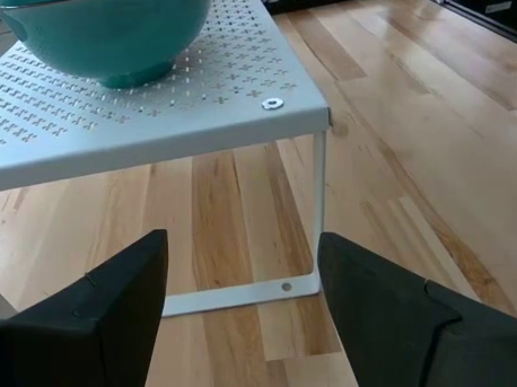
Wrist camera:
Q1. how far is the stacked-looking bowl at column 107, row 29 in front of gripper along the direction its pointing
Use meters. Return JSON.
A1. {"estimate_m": 0.071}

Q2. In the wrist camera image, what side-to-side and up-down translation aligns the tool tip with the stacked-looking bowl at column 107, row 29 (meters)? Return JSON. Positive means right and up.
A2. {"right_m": -0.057, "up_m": 0.065}

